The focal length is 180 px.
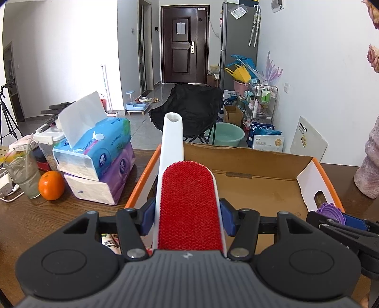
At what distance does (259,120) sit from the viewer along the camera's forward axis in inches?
71.33

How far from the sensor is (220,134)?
1.866 metres

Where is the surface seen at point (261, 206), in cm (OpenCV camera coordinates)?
(13.8, 9.1, 30.9)

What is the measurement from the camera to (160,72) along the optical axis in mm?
4179

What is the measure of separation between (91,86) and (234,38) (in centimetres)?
233.4

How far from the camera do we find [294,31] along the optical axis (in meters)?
1.075

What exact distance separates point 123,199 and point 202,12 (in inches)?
181.56

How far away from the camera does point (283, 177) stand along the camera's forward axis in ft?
1.186

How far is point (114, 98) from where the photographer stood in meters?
2.448

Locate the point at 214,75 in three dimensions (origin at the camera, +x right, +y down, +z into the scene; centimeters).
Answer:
(57.5, -186.8, 366.5)

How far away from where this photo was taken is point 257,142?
1500 mm

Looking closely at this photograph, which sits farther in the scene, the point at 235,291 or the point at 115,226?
the point at 115,226

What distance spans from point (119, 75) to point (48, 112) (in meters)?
2.351

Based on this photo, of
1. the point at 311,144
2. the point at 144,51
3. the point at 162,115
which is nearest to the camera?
the point at 311,144

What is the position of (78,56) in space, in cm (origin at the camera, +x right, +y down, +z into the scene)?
(-171.4, -158.2, 201.6)

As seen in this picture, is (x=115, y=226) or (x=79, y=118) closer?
(x=115, y=226)

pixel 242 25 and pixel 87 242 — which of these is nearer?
pixel 87 242

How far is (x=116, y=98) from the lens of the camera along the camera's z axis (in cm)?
244.7

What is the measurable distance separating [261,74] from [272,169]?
2.276 metres

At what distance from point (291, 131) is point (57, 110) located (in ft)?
5.231

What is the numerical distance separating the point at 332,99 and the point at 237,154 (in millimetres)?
945

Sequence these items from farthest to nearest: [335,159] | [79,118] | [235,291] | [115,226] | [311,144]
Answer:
[311,144], [335,159], [79,118], [115,226], [235,291]

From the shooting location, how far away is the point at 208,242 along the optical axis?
0.338 ft
